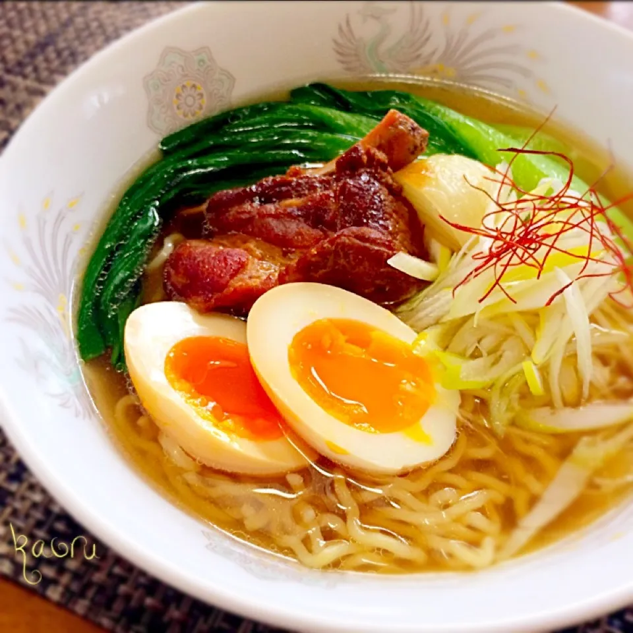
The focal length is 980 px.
**Question:** Not the length, the width: how wide is the soft-boiled egg half @ (350, 379), in millimetres? Roughly is fine. Spell it out.
**Answer:** thirty-five millimetres

**Question:** How long is the braised spare rib in actual size, in millimetres? Roughly is fine. Spell it out.
**Answer:** seventy-four millimetres

**Question:** The length of the soft-boiled egg half @ (350, 379) is what, in millimetres? Roughly is fine. Spell it out.
**Answer:** fifty-five millimetres

**Question:** What's the overall length of the egg yolk @ (362, 375), in millimetres? Roughly is fine. Spell it out.
**Answer:** thirty-five millimetres

